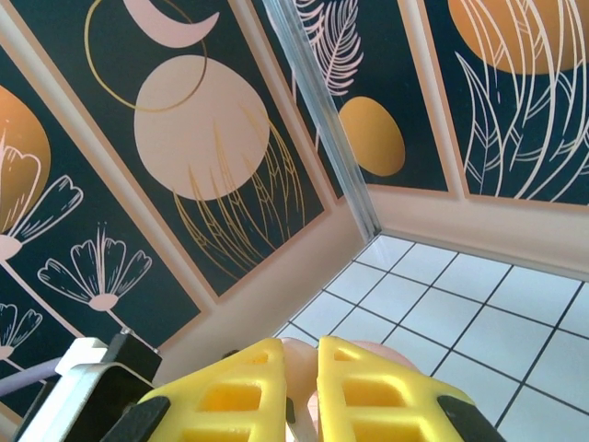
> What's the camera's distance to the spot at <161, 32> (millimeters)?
590mm
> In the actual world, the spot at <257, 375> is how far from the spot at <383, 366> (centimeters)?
2.6cm
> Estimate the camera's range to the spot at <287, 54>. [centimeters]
72.0cm
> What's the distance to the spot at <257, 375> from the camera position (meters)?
0.072m
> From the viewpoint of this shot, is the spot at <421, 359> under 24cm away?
No
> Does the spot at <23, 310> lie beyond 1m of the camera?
No
